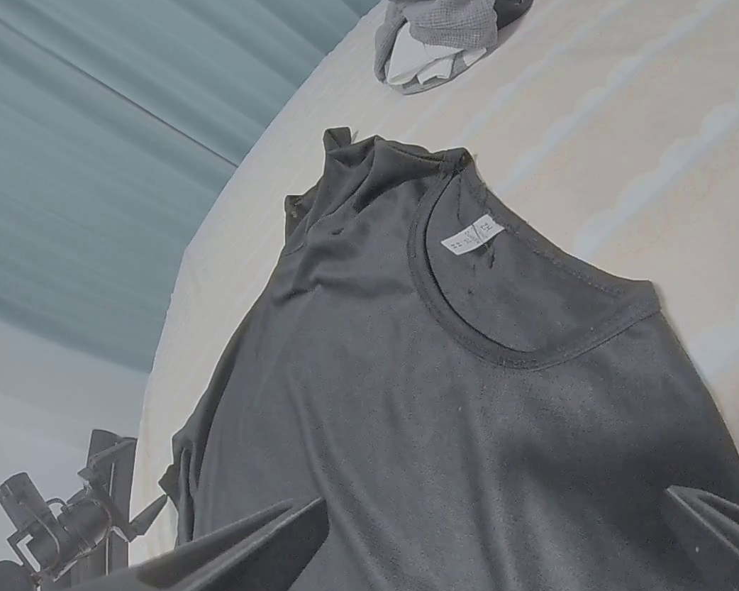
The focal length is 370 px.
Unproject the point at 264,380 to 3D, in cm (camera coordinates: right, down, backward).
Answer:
(-10.0, 7.8, -34.8)

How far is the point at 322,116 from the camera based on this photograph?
64.8 cm

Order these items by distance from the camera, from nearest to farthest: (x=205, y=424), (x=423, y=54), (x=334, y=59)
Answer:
(x=423, y=54) < (x=205, y=424) < (x=334, y=59)

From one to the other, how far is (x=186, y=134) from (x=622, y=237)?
67.64 inches

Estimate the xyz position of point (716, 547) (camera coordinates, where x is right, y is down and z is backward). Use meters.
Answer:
(0.067, 0.053, -0.043)

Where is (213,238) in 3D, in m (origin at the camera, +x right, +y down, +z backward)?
(-0.428, -0.154, -1.009)

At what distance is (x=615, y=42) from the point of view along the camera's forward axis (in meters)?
0.182

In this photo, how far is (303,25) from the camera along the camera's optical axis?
1231 millimetres

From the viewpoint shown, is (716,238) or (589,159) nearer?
(716,238)

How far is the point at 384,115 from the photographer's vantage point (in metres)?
0.407

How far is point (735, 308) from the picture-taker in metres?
0.087

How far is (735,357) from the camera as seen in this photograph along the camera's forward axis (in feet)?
0.268

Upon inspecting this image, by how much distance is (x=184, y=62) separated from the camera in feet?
4.159

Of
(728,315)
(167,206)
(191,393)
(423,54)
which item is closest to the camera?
(728,315)

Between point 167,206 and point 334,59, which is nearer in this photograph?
point 334,59

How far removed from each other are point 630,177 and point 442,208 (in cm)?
11.9

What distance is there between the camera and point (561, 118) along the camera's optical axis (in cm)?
19.2

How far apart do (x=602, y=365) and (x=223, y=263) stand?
0.723 metres

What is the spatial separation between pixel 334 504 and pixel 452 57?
379mm

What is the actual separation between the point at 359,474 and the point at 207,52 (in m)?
1.589

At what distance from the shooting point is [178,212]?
1703 mm

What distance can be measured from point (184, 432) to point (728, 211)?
0.594 m
